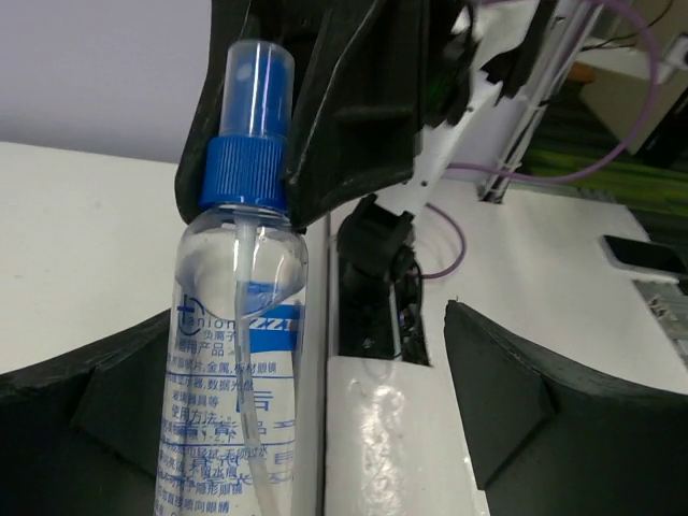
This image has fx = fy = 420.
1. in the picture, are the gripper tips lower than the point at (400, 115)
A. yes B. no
A
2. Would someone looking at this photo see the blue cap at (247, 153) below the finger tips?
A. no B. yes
A
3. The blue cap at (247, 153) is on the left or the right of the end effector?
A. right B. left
B
